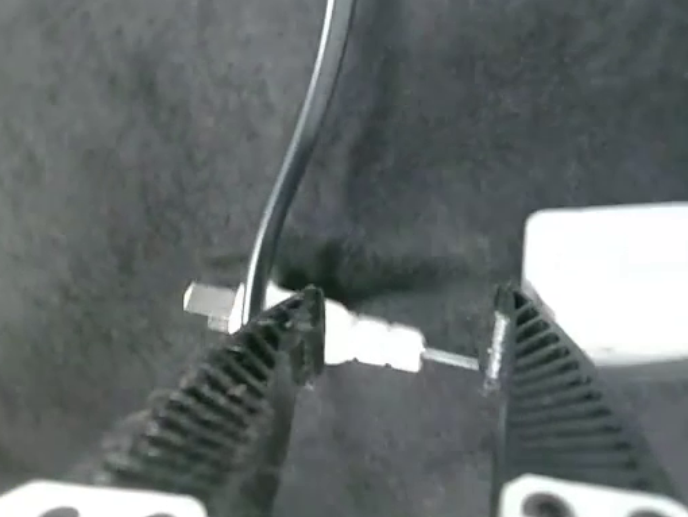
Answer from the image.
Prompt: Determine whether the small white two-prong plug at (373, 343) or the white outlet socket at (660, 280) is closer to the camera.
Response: white outlet socket

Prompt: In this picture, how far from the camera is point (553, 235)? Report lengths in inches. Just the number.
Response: 5

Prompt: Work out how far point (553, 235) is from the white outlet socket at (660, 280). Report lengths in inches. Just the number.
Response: 1

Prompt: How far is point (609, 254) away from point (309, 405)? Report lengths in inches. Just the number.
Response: 3

